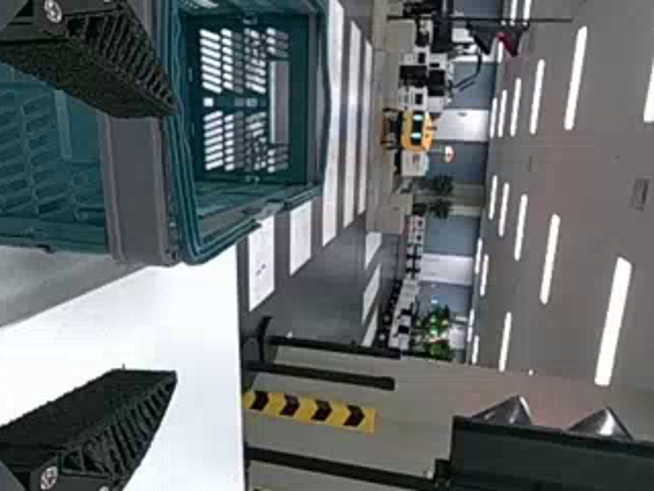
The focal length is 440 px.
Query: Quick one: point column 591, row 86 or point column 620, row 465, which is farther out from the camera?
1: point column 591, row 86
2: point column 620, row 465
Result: 1
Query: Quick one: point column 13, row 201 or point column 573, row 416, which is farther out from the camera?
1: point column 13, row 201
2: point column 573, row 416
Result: 2
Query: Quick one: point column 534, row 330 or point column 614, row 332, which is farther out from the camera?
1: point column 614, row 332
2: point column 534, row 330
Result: 2
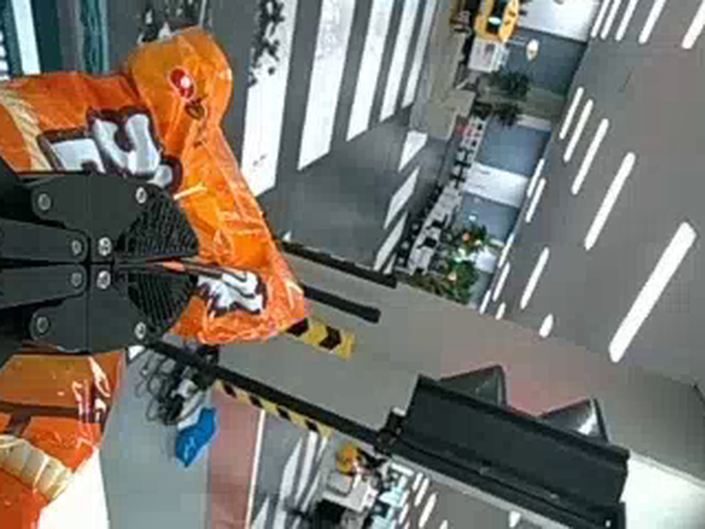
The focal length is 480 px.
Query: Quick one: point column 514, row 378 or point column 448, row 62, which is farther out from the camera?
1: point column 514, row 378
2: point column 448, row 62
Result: 2
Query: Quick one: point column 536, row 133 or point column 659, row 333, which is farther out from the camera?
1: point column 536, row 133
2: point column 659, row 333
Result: 1
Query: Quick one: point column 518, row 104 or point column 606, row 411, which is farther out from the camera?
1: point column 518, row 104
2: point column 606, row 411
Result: 1
